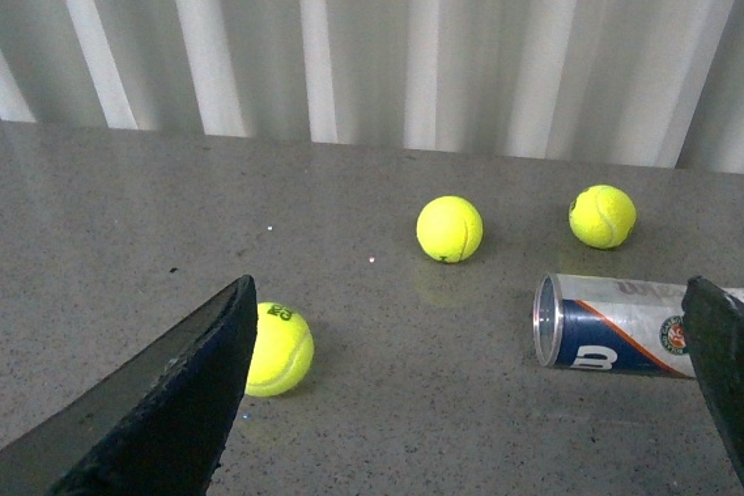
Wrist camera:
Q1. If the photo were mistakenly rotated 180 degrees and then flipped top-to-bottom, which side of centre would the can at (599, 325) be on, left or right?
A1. Left

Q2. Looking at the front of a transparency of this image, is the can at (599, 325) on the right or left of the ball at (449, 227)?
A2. Right

